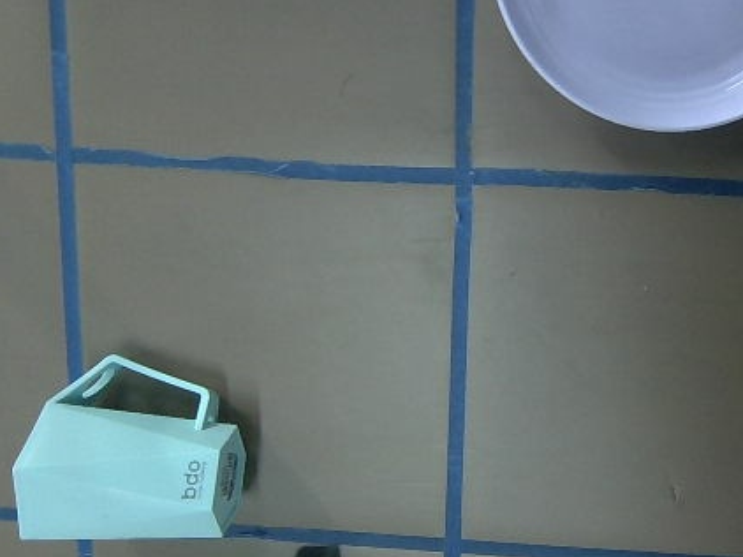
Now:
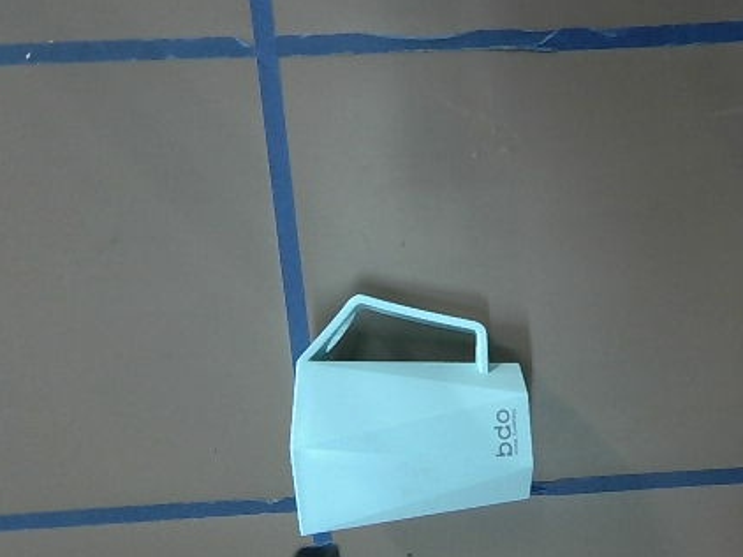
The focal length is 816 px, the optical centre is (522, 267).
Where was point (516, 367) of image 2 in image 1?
[233, 428]
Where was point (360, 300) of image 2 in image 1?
[113, 359]
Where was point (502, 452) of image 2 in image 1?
[187, 495]
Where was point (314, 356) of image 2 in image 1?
[62, 399]
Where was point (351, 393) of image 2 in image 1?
[76, 433]
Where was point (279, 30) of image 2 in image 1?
[74, 143]
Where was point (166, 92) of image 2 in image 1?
out of view
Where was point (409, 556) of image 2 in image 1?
out of view
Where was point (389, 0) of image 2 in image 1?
[159, 128]
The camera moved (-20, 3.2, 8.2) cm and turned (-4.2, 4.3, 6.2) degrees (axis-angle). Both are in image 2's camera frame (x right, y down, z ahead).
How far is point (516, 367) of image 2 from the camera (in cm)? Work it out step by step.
Match in image 1: (233, 428)
Lens distortion: small
Without the rotation = (233, 428) rotated by (4.2, -4.3, -6.2) degrees = (183, 404)
Shift in x = 183 − 516 = -333 px
Pixels from centre = 183 − 522 = -339 px
Depth = (focal length × move right − pixels from centre × move ahead) ÷ shift = (816 × (-20) − (-339) × 8.2) ÷ (-333) = (-16320 − (-2779.8)) ÷ (-333) = -13540.2 ÷ (-333) = 40.7 cm
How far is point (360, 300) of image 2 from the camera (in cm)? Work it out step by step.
Match in image 1: (113, 359)
Lens distortion: small
Without the rotation = (113, 359) rotated by (4.2, -4.3, -6.2) degrees = (47, 350)
Shift in x = 47 − 360 = -313 px
Pixels from centre = 47 − 522 = -475 px
Depth = (focal length × move right − pixels from centre × move ahead) ÷ shift = (816 × (-20) − (-475) × 8.2) ÷ (-313) = (-16320 − (-3895)) ÷ (-313) = -12425 ÷ (-313) = 39.7 cm
